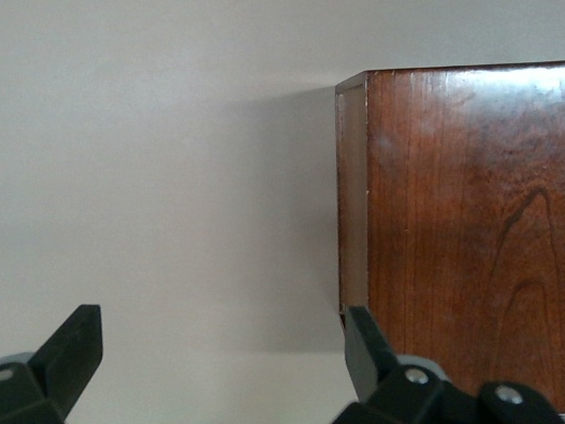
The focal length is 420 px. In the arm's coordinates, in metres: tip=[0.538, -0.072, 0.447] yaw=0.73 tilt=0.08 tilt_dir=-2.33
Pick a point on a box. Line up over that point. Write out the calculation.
Box: at (472, 232)
Going straight down, the gripper lands at: (266, 184)
Gap right in the image ≈ 0.202 m
Gap up in the image ≈ -0.021 m
Image right, in the arm's axes = (cos(yaw), sin(yaw)) = (cos(0.73), sin(0.73)) = (0.745, 0.667)
Image up, in the arm's axes = (-sin(yaw), cos(yaw)) = (-0.667, 0.745)
Move = gap right * image right + gap up * image up = 0.202 * (0.745, 0.667) + (-0.021) * (-0.667, 0.745) = (0.164, 0.119) m
New position = tip + move = (0.538, -0.072) + (0.164, 0.119) = (0.702, 0.047) m
Length of the move = sqrt(0.164^2 + 0.119^2) = 0.203 m
Lined up to begin with (within 0.02 m)? 0.203 >= 0.02, so no
